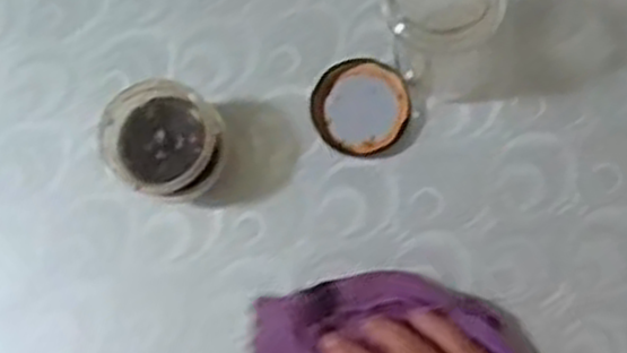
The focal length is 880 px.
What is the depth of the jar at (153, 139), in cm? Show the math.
Opposite edges: (97, 139), (224, 139)
True size ≈ 8.1 cm
Size in the image = 224 - 97 = 127 px
Depth = focal length * true size / size in the image = 880 * 8.1 / 127 = 56.1 cm
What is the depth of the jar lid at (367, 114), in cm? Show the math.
Opposite edges: (309, 106), (413, 107)
True size ≈ 6.9 cm
Size in the image = sqrt((413 - 309)^2 + (107 - 106)^2) = 104 px
Depth = focal length * true size / size in the image = 880 * 6.9 / 104 = 58.4 cm
